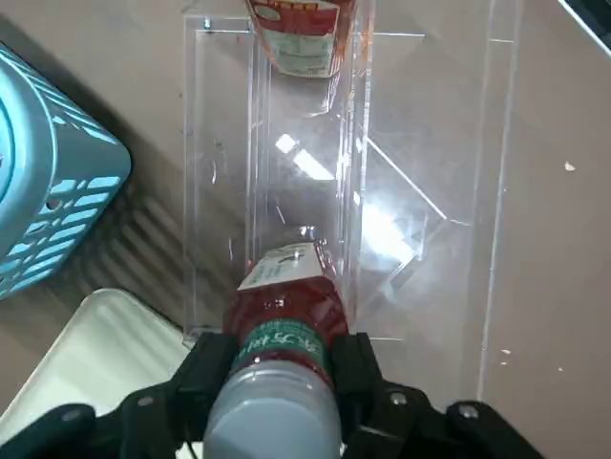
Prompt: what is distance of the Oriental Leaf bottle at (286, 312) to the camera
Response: 6.0 inches

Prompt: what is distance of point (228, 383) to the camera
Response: 4.4 inches

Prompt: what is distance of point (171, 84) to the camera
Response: 14.2 inches

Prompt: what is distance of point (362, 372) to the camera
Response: 4.7 inches

